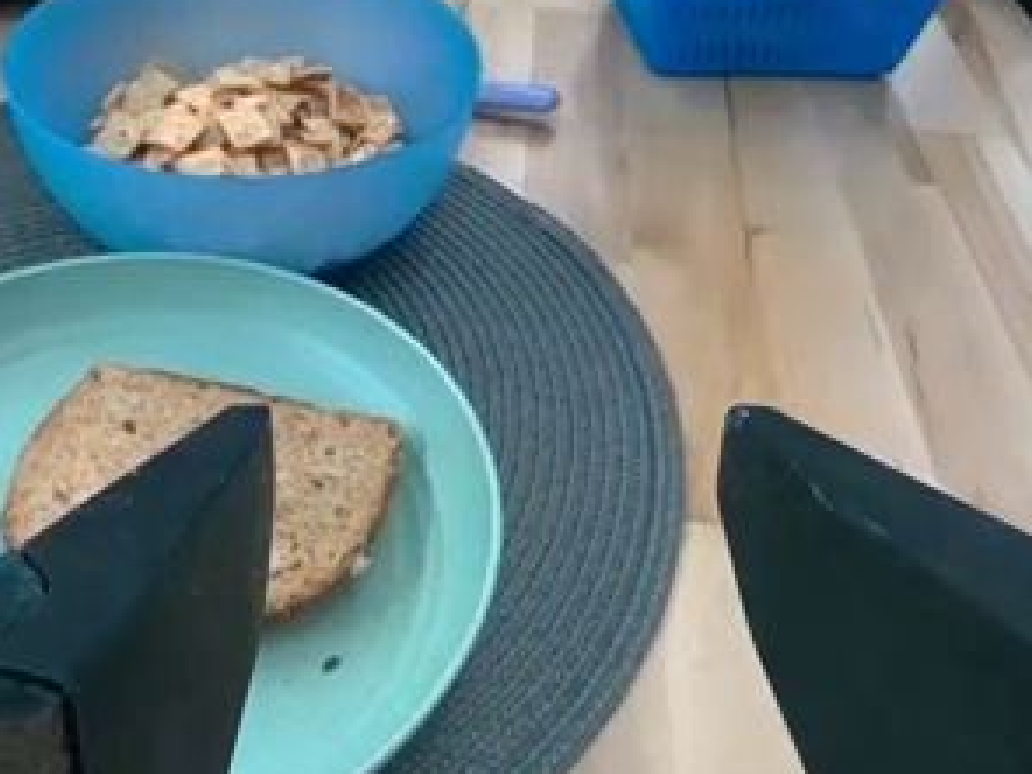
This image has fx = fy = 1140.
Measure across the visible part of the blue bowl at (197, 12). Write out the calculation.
Real size ≈ 16.4 cm
Edges: (6, 78), (465, 132)
Apparent size = √((465 - 6)² + (132 - 78)²) = 462 px
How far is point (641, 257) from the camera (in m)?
0.437
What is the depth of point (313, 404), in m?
0.344
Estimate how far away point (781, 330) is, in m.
0.406
